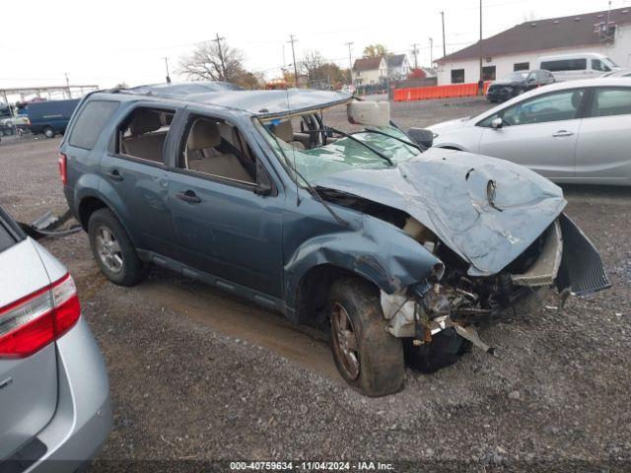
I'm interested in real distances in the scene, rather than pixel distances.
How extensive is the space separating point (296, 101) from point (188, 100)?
87cm

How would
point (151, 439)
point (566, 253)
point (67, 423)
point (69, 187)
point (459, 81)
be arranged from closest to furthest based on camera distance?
point (67, 423), point (151, 439), point (566, 253), point (69, 187), point (459, 81)

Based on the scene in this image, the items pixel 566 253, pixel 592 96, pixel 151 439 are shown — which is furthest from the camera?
pixel 592 96

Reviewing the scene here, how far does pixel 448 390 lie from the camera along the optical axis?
3.03 meters

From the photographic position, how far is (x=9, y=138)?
1208 inches

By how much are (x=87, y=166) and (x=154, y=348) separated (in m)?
1.91

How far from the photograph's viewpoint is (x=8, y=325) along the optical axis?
1793 mm

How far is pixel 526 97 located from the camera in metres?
6.70

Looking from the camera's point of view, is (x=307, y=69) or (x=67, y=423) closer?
(x=67, y=423)

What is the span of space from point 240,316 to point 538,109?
5028 mm

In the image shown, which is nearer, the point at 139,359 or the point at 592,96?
the point at 139,359

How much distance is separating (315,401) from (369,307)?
71cm

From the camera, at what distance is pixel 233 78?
213ft

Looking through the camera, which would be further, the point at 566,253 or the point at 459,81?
the point at 459,81

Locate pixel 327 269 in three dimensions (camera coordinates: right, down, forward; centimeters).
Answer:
(8, 21, 311)

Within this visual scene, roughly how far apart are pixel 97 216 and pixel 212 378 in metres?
2.16

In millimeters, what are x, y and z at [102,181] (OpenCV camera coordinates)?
(-1913, -490, 4379)

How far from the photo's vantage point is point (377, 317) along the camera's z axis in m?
2.82

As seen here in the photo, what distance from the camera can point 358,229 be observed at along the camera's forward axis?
283 cm

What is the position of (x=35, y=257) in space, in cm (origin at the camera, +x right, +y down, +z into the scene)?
(-118, 9, 206)

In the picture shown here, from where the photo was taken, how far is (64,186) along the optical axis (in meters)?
4.93

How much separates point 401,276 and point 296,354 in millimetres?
1290

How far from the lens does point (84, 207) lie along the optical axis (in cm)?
477
